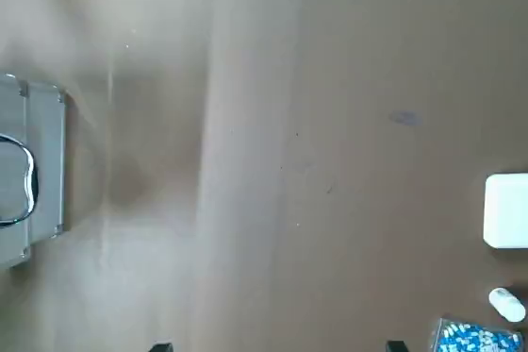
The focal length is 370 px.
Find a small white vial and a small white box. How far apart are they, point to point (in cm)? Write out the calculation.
Small white vial: pixel (503, 301), depth ≈ 54.4 cm
Small white box: pixel (514, 199), depth ≈ 51.4 cm
Difference in the image plane ≈ 15.2 cm
Depth difference = 54.4 − 51.4 = 3.0 cm
Total distance = √(difference in the image plane² + depth difference²) = √(15.2² + 3.0²) = 15.5 cm
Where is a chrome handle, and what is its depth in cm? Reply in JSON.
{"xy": [30, 180], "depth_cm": 46.5}
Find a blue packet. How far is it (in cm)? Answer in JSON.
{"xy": [466, 347], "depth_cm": 59.1}
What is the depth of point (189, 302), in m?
0.637
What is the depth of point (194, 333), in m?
0.647
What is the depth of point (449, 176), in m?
0.552
